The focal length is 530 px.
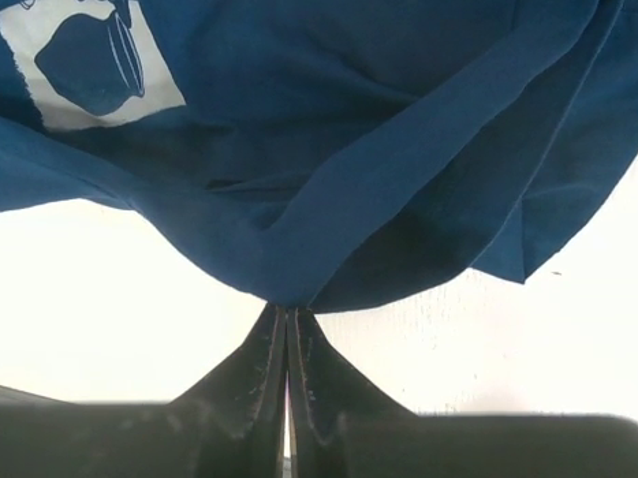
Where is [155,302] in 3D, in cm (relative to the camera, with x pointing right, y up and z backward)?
(-13.2, -5.1, -39.6)

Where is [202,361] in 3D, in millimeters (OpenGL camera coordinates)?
(-95, -100, -403)

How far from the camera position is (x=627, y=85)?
9.55 inches

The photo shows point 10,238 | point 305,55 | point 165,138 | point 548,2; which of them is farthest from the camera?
point 10,238

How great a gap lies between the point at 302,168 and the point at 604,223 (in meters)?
0.17

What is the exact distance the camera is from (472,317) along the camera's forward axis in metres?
0.32

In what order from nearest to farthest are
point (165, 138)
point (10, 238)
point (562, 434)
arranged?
point (562, 434)
point (165, 138)
point (10, 238)

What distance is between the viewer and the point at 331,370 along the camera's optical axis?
8.7cm

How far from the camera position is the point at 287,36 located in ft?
0.93

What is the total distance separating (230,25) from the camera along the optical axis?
0.29 meters

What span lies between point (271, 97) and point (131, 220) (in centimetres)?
15.0

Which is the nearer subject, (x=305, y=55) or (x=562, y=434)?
(x=562, y=434)

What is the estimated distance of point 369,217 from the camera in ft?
0.63

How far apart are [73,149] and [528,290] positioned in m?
0.32

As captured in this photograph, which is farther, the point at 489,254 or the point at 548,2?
the point at 489,254

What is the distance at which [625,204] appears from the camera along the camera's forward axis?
0.28 meters

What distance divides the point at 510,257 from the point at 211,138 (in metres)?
0.20

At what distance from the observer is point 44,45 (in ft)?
1.11

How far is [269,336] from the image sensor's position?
105 mm

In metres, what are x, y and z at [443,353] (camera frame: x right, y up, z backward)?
(0.081, -0.076, -0.337)

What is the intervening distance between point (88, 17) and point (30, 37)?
0.174 feet

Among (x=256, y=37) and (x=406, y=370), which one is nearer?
(x=256, y=37)
